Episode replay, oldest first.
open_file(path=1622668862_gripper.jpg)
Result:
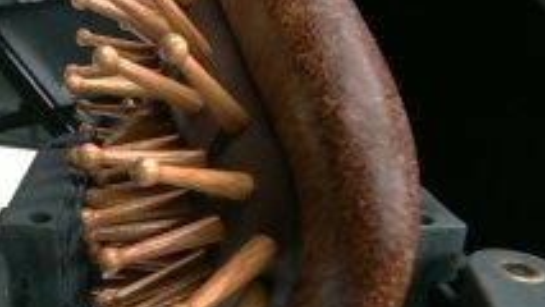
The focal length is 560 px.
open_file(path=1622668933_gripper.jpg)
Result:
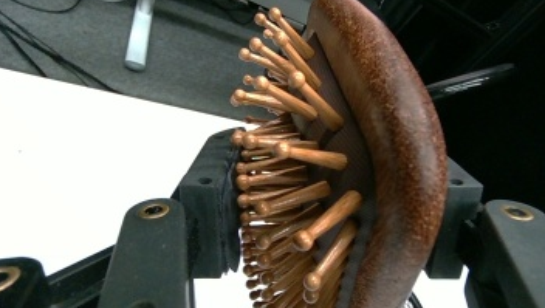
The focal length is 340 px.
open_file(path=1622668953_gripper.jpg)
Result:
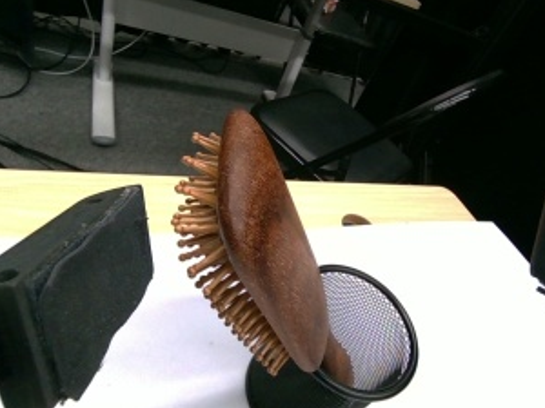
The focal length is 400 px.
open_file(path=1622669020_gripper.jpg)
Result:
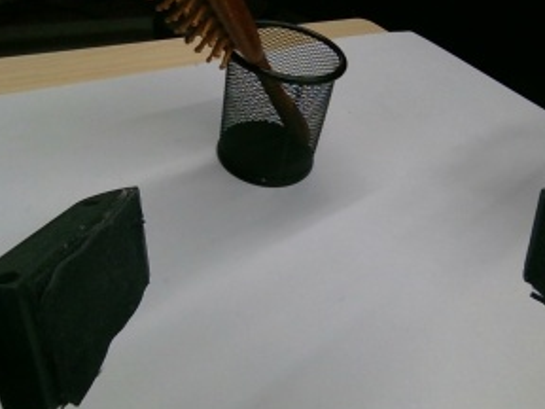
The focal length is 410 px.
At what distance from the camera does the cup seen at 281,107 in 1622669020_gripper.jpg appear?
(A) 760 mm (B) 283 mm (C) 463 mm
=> B
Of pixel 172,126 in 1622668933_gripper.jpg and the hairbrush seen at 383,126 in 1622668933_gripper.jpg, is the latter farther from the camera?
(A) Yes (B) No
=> B
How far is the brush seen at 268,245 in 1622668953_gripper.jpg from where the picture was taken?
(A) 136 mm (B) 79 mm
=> A
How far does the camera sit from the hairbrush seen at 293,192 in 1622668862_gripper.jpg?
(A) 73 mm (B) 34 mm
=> A
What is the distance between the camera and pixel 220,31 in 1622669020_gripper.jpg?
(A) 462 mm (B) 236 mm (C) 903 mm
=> B
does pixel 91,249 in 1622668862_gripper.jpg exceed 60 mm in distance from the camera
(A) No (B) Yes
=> B
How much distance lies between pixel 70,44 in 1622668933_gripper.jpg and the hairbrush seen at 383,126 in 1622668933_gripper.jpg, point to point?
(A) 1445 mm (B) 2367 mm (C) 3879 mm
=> A
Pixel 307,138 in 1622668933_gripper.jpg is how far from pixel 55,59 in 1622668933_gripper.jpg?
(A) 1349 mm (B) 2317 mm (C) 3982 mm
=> A
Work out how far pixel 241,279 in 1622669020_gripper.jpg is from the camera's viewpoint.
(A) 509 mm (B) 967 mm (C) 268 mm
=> C
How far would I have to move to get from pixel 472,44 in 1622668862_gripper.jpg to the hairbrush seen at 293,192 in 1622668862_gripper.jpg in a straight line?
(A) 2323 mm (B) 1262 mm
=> B
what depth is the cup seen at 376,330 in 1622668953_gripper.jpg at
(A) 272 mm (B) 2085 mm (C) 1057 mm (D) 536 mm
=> A
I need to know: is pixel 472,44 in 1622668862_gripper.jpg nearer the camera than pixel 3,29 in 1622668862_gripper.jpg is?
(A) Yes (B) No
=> B
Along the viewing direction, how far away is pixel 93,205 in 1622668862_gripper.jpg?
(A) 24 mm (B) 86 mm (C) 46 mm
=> B
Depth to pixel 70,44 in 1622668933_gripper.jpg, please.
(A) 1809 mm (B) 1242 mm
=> B
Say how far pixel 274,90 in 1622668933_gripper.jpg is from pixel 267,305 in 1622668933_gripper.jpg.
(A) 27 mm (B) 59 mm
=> B
